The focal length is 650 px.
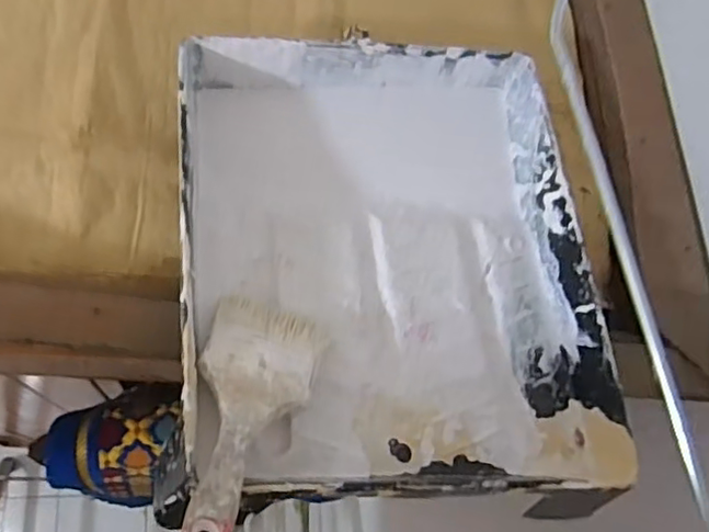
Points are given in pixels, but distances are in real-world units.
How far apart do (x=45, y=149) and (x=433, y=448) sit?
366mm

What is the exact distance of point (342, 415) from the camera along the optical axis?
0.45m

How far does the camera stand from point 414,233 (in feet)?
1.75

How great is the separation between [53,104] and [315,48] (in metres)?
0.22

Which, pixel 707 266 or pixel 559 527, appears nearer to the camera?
pixel 707 266

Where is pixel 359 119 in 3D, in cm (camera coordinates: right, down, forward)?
(0.2, -12.6, 57.1)

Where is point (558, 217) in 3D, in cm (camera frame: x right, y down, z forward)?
(15.0, -3.7, 53.4)

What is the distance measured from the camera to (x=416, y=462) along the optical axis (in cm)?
44.7

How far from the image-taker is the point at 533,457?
47.7 cm

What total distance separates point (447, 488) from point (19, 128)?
41.5 cm

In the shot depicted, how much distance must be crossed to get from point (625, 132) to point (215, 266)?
37.3 cm

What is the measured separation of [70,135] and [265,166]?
0.525 feet

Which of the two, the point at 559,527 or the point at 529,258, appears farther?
the point at 559,527

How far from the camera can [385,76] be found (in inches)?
22.33

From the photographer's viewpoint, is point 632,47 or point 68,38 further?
point 632,47

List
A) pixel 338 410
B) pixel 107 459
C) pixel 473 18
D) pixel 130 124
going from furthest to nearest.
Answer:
1. pixel 473 18
2. pixel 107 459
3. pixel 130 124
4. pixel 338 410

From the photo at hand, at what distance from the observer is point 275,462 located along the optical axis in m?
0.42

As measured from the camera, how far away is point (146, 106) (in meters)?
0.54

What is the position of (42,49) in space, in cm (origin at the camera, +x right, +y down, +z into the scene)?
(-27.2, -19.0, 53.0)

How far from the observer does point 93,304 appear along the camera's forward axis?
1.410ft

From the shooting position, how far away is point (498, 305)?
52.6cm

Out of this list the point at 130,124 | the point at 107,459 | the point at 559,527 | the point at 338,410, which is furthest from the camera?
the point at 559,527

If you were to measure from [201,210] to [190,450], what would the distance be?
0.634ft
